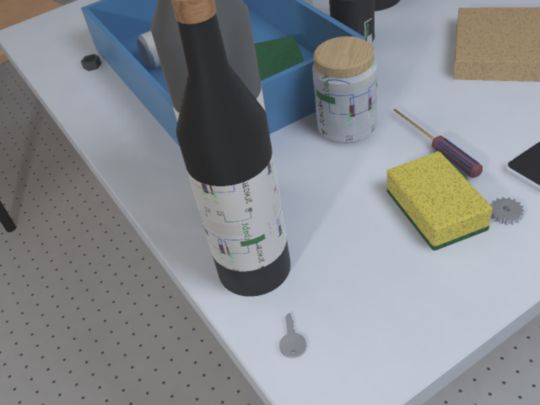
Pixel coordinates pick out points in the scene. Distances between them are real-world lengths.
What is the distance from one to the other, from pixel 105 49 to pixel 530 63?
605 mm

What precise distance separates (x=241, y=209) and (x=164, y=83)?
17.31 inches

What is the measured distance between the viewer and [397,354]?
54.3 cm

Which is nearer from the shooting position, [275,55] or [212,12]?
[212,12]

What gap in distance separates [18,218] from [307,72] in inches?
48.17

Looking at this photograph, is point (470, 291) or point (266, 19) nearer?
point (470, 291)

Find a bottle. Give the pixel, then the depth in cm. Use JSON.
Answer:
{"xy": [229, 160], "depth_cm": 48.8}

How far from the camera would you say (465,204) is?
2.017 feet

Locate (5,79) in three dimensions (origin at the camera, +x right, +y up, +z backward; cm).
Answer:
(-97.6, 45.3, -227.6)

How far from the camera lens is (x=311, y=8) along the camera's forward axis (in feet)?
2.819

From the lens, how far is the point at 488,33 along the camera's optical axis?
0.839 metres

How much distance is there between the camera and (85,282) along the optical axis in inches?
59.59

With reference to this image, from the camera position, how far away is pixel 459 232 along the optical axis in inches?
24.17

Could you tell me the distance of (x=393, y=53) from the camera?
88.8cm

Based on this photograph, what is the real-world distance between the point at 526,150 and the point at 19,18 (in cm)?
133.0

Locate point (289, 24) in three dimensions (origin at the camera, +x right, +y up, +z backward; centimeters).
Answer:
(3.0, 26.9, -93.3)

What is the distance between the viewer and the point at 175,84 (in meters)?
0.553

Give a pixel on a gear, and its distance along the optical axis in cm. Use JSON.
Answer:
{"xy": [507, 211], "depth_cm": 63.6}

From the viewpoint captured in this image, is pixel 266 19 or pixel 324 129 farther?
pixel 266 19
